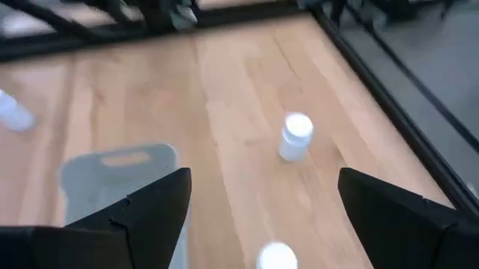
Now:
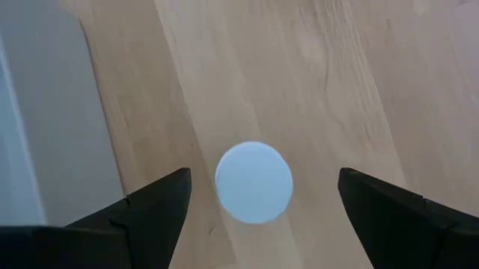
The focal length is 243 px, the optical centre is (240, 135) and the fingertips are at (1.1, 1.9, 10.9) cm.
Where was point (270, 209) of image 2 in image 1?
out of view
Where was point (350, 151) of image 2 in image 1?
[334, 261]
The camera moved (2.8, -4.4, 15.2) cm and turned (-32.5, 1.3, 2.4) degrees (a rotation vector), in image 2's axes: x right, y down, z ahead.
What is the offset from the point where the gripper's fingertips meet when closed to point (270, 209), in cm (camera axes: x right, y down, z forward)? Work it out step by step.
Same point in image 1: out of view, so can't triangulate
Depth by eye ≈ 11.2 cm
Right of the camera = (x − centre x) × depth / focal length = (270 − 240) × 11.2 / 243 = 1.4 cm
Down from the camera = (y − centre y) × depth / focal length = (209 − 135) × 11.2 / 243 = 3.4 cm
From the fingertips = (right, down, depth) − fingertips = (1.4, 3.4, 11.2) − (1.1, 1.9, 10.9) = (0.3, 1.5, 0.3) cm
Between the fingers? maybe
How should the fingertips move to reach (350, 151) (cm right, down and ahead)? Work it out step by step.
Same point in image 1: (334, 261)
Lens distortion: too large to triangulate
Depth by eye ≈ 18.4 cm
Right of the camera = (x − centre x) × depth / focal length = (350 − 240) × 18.4 / 243 = 8.3 cm
Down from the camera = (y − centre y) × depth / focal length = (151 − 135) × 18.4 / 243 = 1.2 cm
From the fingertips = (right, down, depth) − fingertips = (8.3, 1.2, 18.4) − (1.1, 1.9, 10.9) = (7.2, -0.7, 7.5) cm
Between the fingers? no
